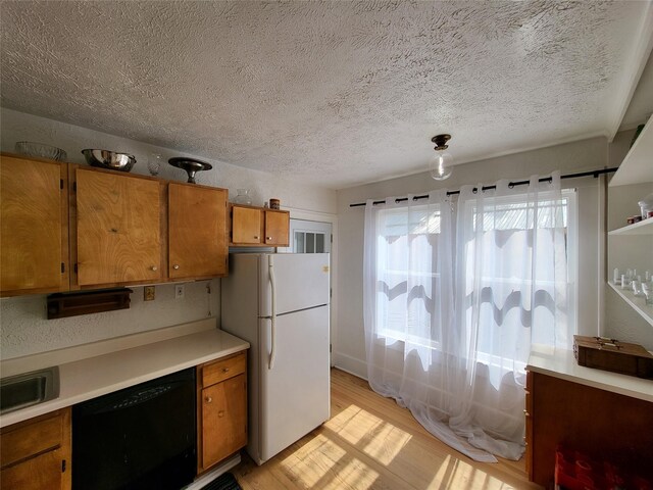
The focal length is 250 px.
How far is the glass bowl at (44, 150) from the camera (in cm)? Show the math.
Endpoints: (14, 146), (67, 155)
Actual size ≈ 29.8 cm
Size in the image = sqrt((67 - 14)^2 + (155 - 146)^2) = 54 px
Distance from the camera = focal length * actual size / size in the image = 250 * 29.8 / 54 = 138.0 cm
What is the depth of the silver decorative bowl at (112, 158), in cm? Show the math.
Endpoints: (81, 152), (137, 161)
Actual size ≈ 35.5 cm
Size in the image = sqrt((137 - 81)^2 + (161 - 152)^2) = 57 px
Distance from the camera = focal length * actual size / size in the image = 250 * 35.5 / 57 = 155.7 cm
